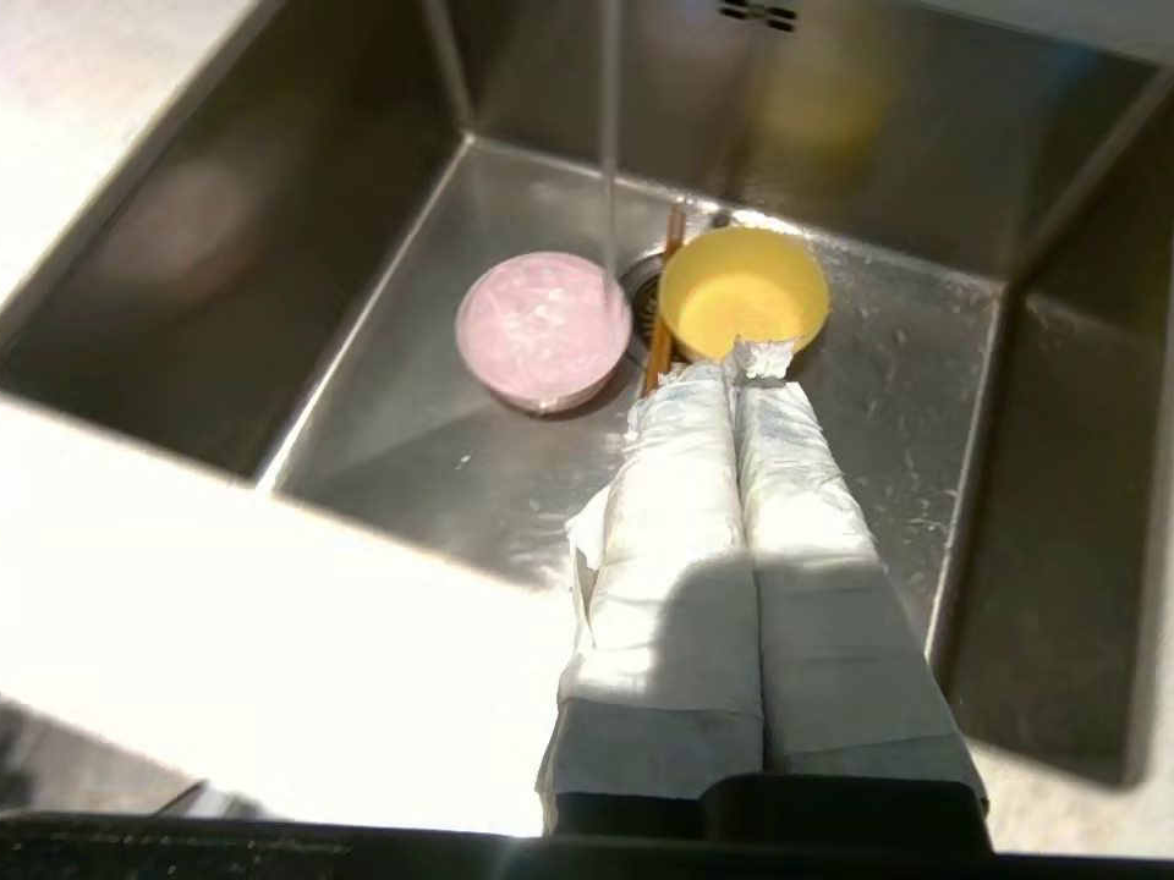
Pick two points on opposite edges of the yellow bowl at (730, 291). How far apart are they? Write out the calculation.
True size: about 12.6 cm
Endpoints: (659, 299), (826, 282)
Size in the image = sqrt((826 - 659)^2 + (299 - 282)^2) = 168 px
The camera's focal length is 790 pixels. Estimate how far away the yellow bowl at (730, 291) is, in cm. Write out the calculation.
Depth = focal length * true size / size in the image = 790 * 12.6 / 168 = 59.2 cm
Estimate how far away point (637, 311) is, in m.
0.62
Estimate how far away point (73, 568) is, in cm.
31.0
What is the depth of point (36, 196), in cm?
38.8
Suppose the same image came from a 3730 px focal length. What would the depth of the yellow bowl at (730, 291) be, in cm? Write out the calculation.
Depth = focal length * true size / size in the image = 3730 * 12.6 / 168 = 279.8 cm
